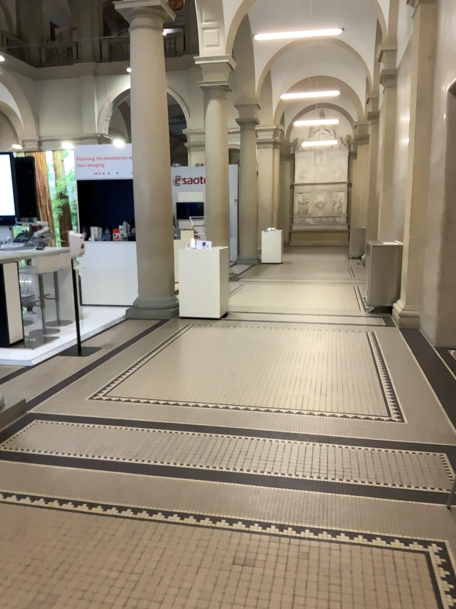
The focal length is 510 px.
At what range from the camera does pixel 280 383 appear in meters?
4.36

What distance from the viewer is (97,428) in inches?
136

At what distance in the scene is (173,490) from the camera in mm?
2678

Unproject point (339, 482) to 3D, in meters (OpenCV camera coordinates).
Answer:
(0.61, 0.99, 2.73)

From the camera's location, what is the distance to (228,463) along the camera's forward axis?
9.67 feet

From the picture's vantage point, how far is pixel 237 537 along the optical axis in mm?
2258

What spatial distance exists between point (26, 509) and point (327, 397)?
2351mm

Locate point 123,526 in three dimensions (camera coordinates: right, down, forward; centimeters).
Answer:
(-48, 106, 237)

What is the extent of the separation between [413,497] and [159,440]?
1.55m

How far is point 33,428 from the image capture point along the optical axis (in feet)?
11.3

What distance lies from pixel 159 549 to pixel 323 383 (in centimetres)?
243

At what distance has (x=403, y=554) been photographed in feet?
6.97

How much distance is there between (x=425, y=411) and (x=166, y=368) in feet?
7.50

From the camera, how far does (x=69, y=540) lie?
7.45 ft

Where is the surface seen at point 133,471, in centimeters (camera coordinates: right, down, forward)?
(-53, 98, 288)

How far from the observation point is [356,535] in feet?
7.47
